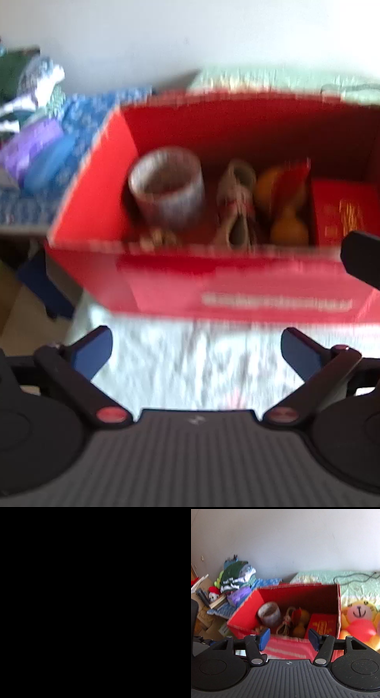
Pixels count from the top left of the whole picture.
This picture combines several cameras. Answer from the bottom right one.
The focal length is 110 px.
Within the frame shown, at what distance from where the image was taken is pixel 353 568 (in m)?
0.547

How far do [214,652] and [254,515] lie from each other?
852mm

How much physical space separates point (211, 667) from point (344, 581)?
60.2 centimetres

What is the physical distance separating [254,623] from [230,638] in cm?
32.1

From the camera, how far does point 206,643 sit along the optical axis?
0.417ft

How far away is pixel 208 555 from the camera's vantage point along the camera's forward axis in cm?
109.3

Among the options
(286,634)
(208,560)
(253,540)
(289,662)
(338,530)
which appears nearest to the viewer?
(289,662)

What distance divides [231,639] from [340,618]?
18.9cm

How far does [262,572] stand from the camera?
0.899 m

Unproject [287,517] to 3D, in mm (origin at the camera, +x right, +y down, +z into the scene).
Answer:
(4, -526, 508)

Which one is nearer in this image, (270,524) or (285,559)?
(270,524)

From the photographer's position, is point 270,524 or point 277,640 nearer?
point 277,640

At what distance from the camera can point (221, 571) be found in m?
1.177

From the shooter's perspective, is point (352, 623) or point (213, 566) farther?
point (213, 566)

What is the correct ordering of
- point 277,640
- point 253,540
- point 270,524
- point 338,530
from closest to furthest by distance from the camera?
point 277,640 → point 338,530 → point 270,524 → point 253,540

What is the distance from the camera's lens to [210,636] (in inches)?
41.80

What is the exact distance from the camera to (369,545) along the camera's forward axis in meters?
0.402

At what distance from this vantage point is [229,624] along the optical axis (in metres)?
0.276

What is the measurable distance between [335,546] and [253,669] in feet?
2.190

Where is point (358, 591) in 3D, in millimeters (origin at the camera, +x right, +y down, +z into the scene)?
(329, -53, 410)

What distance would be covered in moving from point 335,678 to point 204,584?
1.315 metres

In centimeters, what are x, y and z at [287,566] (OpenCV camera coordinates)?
(1.5, -27.3, 75.8)

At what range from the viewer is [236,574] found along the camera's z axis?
0.681m
